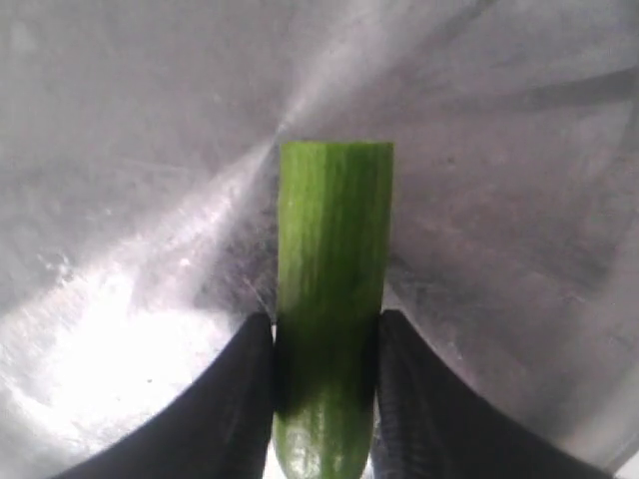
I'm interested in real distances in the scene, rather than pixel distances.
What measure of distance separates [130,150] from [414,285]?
8.7cm

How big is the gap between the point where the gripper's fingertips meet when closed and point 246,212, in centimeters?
4.3

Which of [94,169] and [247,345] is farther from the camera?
[94,169]

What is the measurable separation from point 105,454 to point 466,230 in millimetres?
108

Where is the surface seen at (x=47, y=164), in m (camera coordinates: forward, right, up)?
(0.133, -0.072, 0.014)

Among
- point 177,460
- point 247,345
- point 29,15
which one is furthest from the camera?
point 29,15

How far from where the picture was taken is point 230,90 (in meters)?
0.133

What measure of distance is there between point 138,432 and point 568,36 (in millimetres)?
141

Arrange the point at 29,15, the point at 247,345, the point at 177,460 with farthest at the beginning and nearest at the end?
1. the point at 29,15
2. the point at 247,345
3. the point at 177,460

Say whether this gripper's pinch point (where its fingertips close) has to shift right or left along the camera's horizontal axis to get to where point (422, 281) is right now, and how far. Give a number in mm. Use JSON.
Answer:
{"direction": "right", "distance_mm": 28}

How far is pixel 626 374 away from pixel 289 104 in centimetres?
12.4

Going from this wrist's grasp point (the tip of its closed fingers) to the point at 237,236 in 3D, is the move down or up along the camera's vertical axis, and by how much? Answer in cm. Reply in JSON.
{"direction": "up", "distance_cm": 2.7}

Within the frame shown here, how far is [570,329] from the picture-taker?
146mm

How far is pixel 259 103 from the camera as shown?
134 mm

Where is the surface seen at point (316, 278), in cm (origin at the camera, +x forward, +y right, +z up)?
(10.5, 0.0, -1.3)

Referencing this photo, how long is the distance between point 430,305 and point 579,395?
0.053 m

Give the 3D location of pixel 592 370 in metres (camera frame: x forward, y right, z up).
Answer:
(0.146, 0.081, -0.045)

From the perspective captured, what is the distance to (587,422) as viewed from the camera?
14.4 centimetres

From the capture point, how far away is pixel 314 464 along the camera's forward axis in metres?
0.109

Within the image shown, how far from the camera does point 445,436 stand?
0.225 ft

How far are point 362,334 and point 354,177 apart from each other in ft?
0.113

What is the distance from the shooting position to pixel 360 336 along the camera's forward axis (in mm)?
107

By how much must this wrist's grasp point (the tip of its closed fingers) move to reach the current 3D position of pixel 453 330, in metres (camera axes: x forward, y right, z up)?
(0.022, 0.037, -0.001)

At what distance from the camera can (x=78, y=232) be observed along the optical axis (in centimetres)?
13.4

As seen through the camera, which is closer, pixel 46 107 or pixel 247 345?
pixel 247 345

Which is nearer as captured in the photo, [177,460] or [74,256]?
[177,460]

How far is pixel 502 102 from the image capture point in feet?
0.448
